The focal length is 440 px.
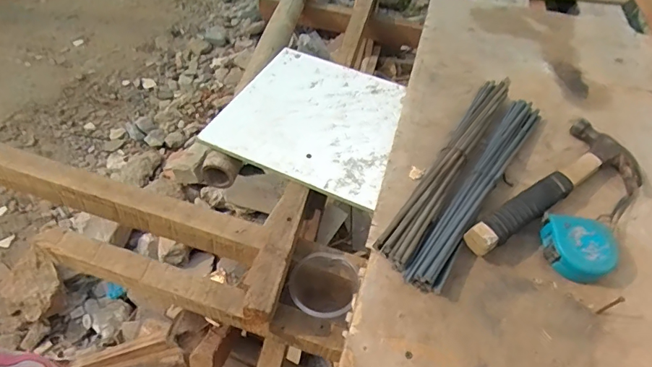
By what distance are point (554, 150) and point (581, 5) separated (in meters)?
0.614

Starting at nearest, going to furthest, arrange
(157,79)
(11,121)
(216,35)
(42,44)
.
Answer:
(11,121)
(42,44)
(157,79)
(216,35)

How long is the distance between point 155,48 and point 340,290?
236.3 centimetres

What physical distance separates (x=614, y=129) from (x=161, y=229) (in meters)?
0.748

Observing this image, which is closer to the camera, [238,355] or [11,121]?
[238,355]

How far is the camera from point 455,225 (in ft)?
1.798

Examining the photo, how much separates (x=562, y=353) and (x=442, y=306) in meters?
0.133

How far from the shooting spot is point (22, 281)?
53.48 inches

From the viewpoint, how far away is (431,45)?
34.02 inches

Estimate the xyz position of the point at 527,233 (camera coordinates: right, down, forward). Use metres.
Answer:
(0.264, 0.066, 0.579)

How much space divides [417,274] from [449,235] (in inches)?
2.88

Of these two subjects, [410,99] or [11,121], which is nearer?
[410,99]

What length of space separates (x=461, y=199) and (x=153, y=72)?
7.264ft

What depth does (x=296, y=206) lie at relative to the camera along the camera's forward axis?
23.34 inches

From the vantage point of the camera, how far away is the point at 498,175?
61.0 centimetres

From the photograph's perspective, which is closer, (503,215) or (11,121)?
(503,215)

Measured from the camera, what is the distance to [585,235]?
1.756 feet

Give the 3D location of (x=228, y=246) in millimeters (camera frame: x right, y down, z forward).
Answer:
(-138, 90, 624)

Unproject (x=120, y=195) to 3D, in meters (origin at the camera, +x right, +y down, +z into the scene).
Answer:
(-0.296, 0.017, 0.635)

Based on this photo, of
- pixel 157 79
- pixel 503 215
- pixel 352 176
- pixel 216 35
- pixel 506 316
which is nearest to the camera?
pixel 506 316

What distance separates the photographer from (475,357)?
464mm

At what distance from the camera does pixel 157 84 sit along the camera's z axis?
2.252 m

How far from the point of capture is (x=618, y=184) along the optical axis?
65.0cm
